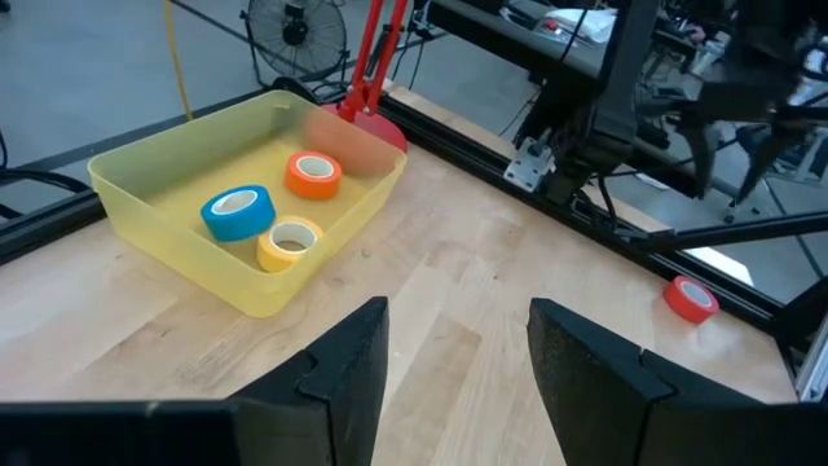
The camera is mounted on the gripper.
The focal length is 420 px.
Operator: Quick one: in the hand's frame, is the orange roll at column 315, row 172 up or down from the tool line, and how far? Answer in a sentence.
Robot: Shift 42 mm down.
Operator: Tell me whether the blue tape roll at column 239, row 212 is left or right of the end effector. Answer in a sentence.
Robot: I'd say left.
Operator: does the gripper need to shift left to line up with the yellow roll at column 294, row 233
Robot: yes
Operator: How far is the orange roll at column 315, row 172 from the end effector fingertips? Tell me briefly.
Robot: Approximately 418 mm.
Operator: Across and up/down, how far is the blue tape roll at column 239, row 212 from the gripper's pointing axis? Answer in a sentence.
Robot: Shift 166 mm left and 49 mm down.
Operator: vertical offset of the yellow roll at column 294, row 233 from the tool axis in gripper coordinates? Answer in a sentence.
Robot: Move 79 mm down.
